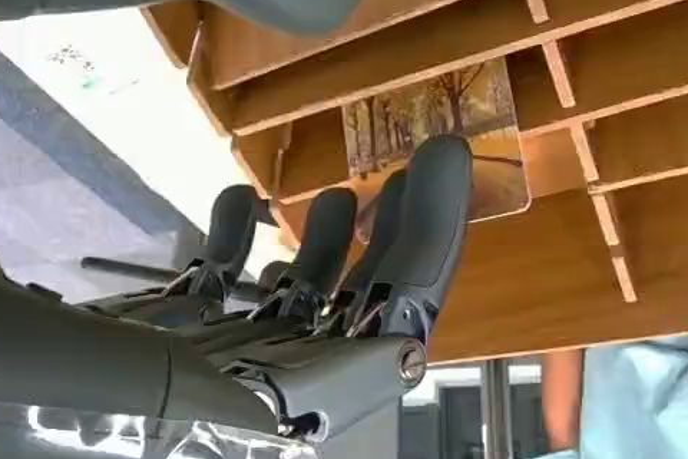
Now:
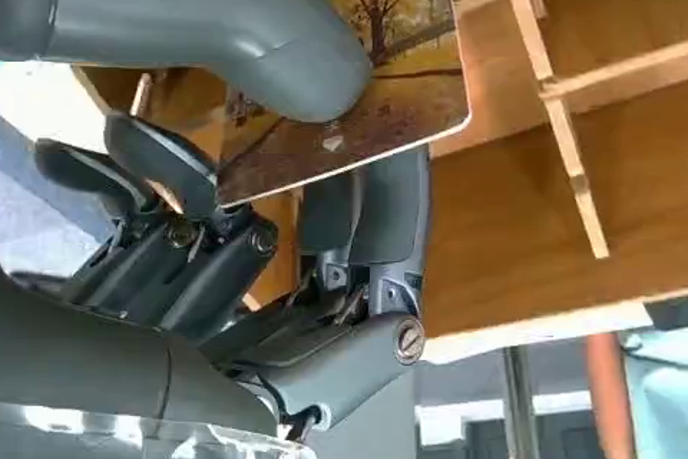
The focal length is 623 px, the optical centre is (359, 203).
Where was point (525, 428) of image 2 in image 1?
[500, 399]
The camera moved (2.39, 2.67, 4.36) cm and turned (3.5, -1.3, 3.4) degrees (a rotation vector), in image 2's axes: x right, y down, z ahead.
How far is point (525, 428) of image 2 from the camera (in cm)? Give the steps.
In image 1: (500, 399)
Lens distortion: small
Corrected for the turn = (500, 399) rotated by (-3.5, 1.3, -3.4) degrees = (531, 433)
Parallax in x = 531 - 525 = 6 px, too small to triangulate
Depth by eye ≈ 135.2 cm
